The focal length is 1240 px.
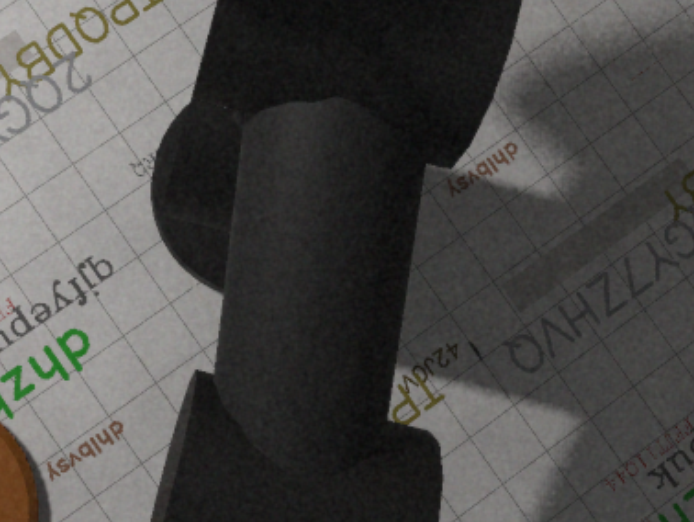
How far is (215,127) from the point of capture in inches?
22.50

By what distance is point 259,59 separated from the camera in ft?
1.562

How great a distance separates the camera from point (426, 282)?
79.7cm

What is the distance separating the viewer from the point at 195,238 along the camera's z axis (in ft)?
2.418

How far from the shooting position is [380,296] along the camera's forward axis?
20.16 inches

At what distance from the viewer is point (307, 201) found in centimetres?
49.5
